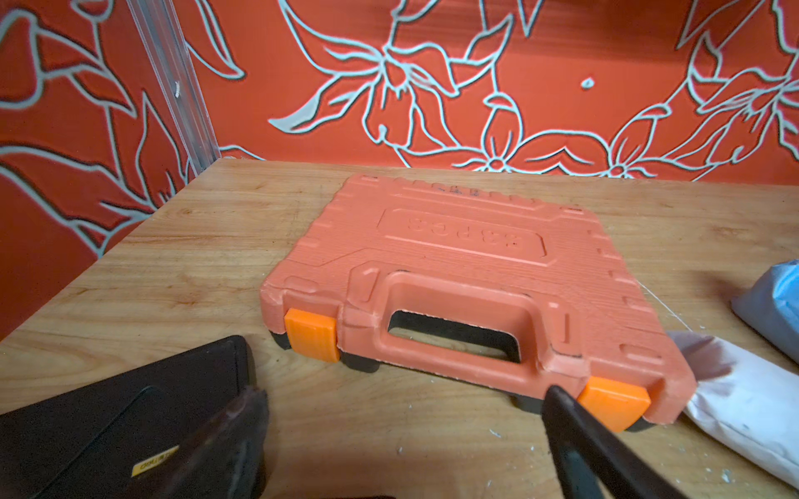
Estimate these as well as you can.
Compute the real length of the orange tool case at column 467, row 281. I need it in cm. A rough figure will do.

26

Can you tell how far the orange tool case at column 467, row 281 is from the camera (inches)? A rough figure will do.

8

